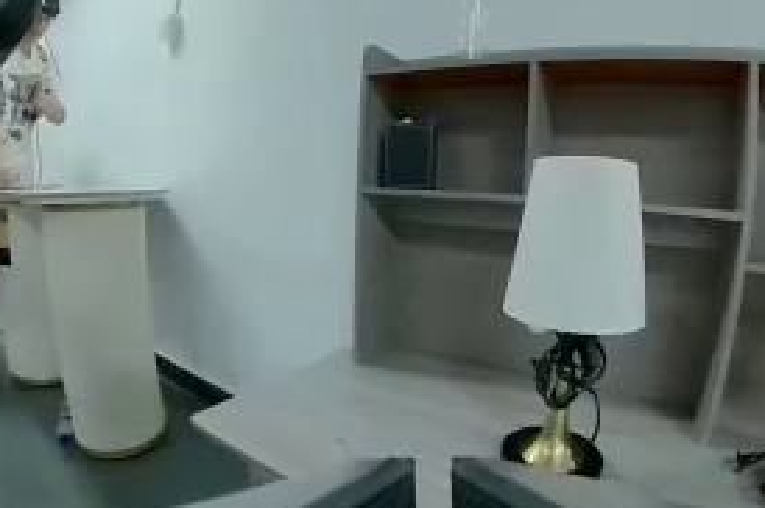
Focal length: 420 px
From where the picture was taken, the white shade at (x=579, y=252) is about three hundred seventy-nine millimetres away.
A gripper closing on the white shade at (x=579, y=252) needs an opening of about one hundred nineteen millimetres.
